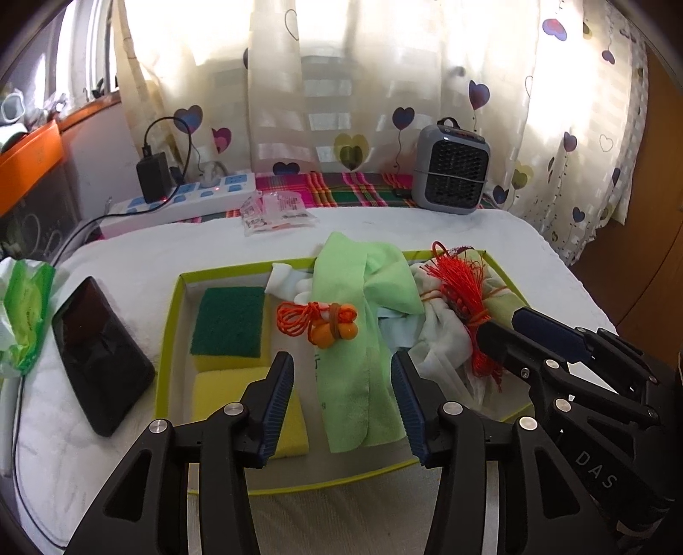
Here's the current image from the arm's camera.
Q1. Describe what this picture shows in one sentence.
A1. Black gripper jaws reach over a green-rimmed box of sponges, cloths and corded trinkets on a white-covered table, with a phone to the left and heart-patterned curtains behind.

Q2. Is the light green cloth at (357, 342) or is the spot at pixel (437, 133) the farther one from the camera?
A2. spot at pixel (437, 133)

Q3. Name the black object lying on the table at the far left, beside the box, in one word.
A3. Phone

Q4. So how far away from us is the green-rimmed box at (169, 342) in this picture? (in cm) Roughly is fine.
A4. 14

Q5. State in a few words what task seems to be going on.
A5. Picking or sorting items in a box

